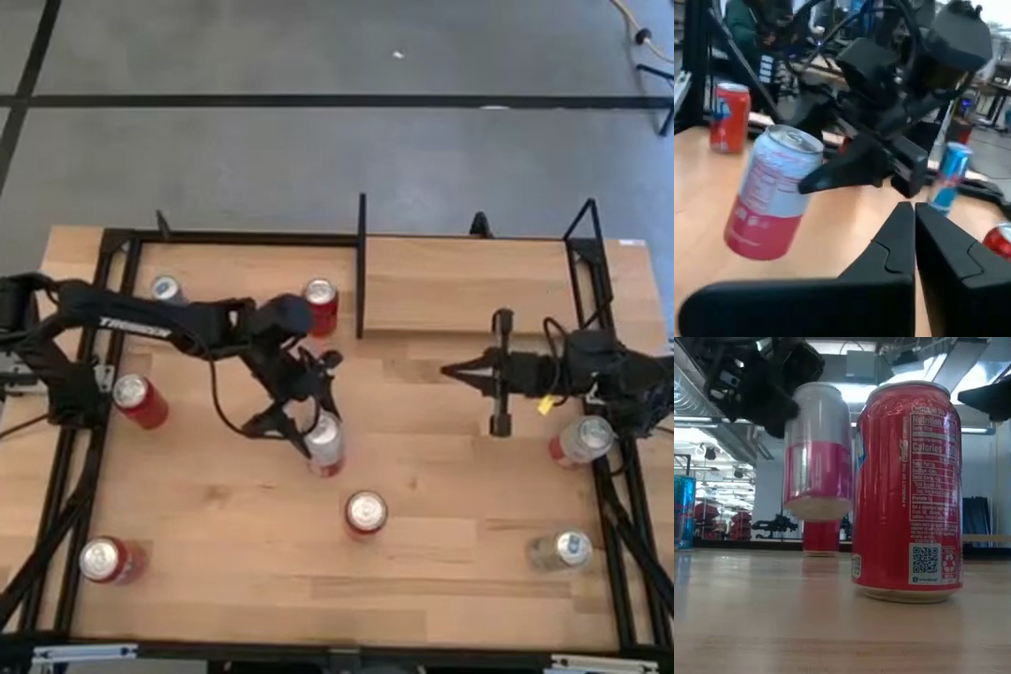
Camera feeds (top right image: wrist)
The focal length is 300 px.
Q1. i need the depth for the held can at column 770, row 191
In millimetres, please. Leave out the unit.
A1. 257

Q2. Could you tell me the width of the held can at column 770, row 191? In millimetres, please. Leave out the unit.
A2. 58

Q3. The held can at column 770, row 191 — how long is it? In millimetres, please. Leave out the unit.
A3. 128

